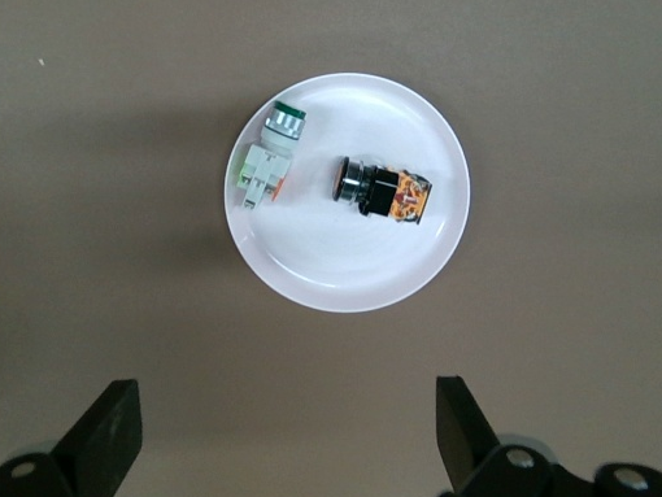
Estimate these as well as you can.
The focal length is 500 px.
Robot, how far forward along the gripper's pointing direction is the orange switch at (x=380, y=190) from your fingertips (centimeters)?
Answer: 20.6 cm.
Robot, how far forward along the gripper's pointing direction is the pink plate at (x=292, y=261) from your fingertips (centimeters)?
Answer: 24.4 cm.
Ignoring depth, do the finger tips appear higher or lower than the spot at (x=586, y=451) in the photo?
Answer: Higher.
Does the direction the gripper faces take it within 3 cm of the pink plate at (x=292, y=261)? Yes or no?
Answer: Yes.
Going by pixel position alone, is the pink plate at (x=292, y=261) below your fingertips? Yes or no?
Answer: No.
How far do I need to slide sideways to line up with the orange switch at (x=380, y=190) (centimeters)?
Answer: Right by 5.6 cm.
